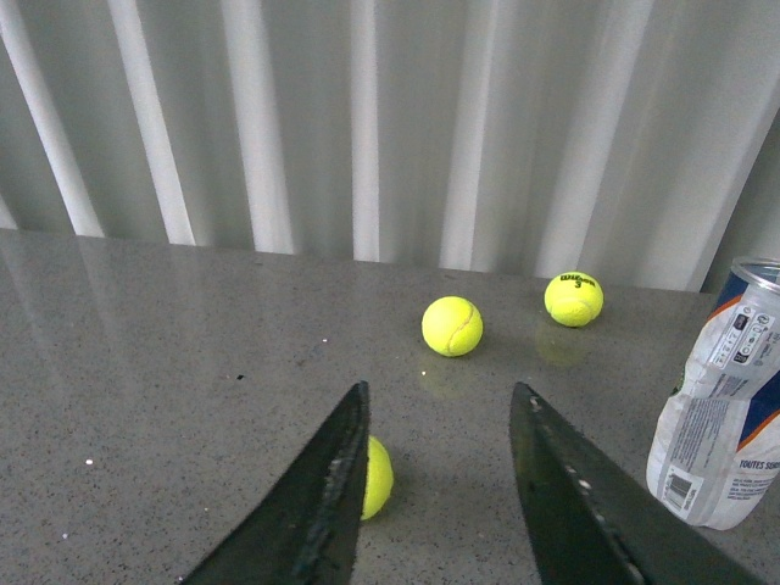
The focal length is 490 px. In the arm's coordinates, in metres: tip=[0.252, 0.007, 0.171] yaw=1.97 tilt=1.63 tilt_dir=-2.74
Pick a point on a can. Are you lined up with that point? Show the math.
Can: at (719, 416)
Spot straight below the gripper: below the image
Offset right in the image ≈ 0.216 m
Offset up in the image ≈ 0.172 m
Image right, in the arm's axes = (cos(yaw), sin(yaw)) = (cos(1.97), sin(1.97)) = (-0.389, 0.921)
Image up, in the arm's axes = (-sin(yaw), cos(yaw)) = (-0.921, -0.389)
Move = offset right · image right + offset up · image up = 0.216 · (-0.389, 0.921) + 0.172 · (-0.921, -0.389) = (-0.242, 0.132) m
Goal = tip + move = (0.252, 0.007) + (-0.242, 0.132) = (0.010, 0.139) m
Length of the move = √((-0.242)² + 0.132²) = 0.276 m
Lined up (within 0.02 m)? 0.276 ≥ 0.02, so no
